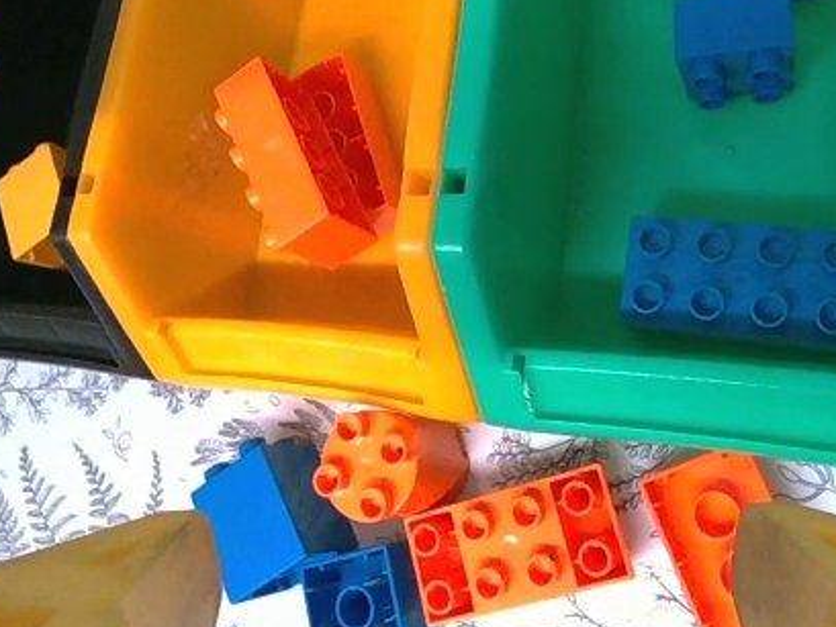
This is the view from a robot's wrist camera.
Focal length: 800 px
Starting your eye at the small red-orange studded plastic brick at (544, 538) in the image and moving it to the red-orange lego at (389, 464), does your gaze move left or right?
Left.
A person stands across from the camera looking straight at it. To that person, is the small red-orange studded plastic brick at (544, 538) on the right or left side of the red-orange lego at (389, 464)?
Left.
